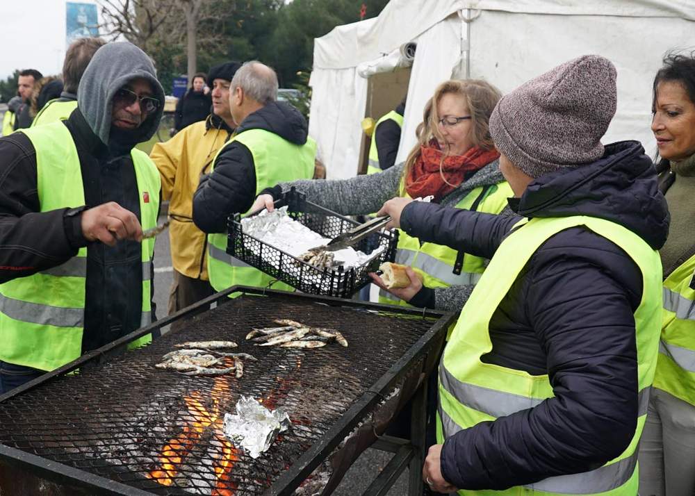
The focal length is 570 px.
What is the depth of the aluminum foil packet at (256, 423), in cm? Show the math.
Edge pixels: (284, 409), (245, 452)
Real size ≈ 15.1 cm
Apparent size = √((284 − 245)² + (452 − 409)²) = 58 px
Depth = focal length × real size / apparent size = 570 × 15.1 / 58 = 148.4 cm
